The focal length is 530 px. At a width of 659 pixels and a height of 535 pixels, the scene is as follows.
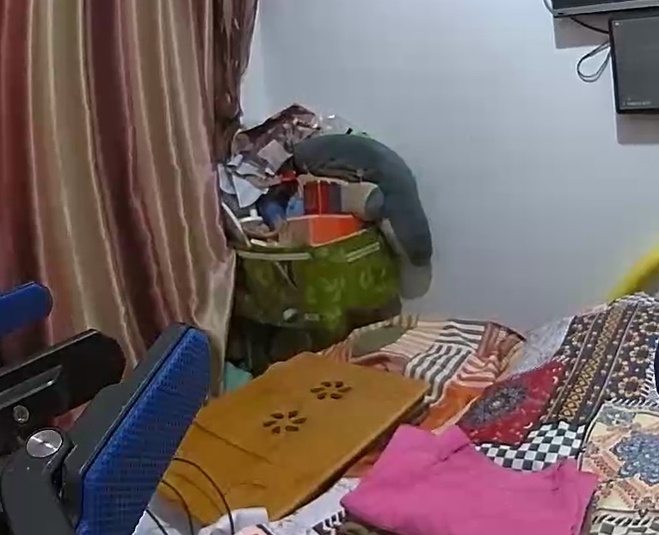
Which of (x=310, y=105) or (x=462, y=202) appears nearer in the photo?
(x=462, y=202)

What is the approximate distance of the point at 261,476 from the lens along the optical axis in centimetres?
79.4

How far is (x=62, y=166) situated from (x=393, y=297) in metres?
1.294

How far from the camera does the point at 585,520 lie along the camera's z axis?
500mm

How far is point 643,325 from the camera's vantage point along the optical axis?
2.647ft

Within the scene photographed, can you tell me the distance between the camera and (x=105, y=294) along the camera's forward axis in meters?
1.652

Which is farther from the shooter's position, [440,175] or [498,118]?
[440,175]

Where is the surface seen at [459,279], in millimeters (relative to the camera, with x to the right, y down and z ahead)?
(473, 50, 1913)

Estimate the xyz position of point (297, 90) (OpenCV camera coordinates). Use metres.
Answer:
(-0.152, -0.746, 2.193)

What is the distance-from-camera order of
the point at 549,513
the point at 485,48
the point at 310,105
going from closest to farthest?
the point at 549,513 < the point at 485,48 < the point at 310,105

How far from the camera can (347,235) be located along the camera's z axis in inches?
72.31

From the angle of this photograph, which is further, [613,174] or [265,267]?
[265,267]

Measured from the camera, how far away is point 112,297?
65.44 inches

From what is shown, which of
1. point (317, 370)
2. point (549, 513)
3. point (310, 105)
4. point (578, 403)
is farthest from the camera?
point (310, 105)

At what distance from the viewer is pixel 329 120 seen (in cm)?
208.4

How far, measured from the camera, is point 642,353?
0.753 meters

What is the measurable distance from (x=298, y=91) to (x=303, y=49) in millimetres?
182

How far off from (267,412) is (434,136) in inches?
48.33

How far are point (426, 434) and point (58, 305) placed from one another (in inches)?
51.54

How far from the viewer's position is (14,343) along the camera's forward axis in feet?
4.567

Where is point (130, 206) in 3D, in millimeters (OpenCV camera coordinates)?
(-693, -185, 1746)

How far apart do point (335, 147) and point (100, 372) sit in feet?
5.964

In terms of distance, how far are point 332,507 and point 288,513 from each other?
147 millimetres
